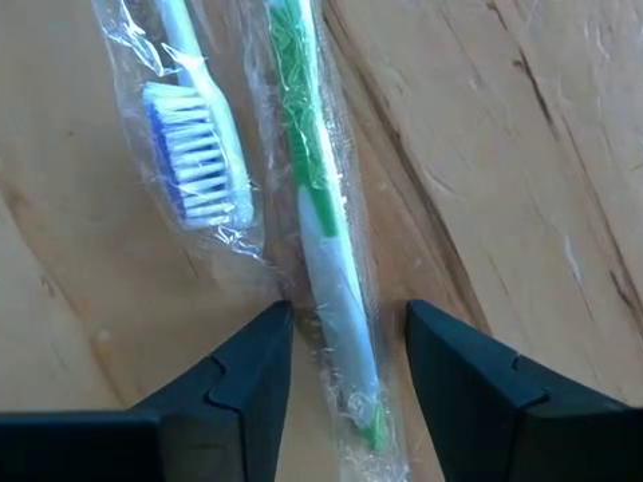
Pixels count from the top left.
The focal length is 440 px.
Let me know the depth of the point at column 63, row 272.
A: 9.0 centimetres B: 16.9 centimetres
A
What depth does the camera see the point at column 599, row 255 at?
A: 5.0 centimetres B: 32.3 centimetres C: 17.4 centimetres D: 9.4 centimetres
D
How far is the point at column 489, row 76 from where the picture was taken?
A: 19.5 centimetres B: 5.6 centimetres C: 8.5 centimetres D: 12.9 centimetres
C
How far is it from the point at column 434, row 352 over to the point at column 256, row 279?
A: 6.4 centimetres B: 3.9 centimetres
B
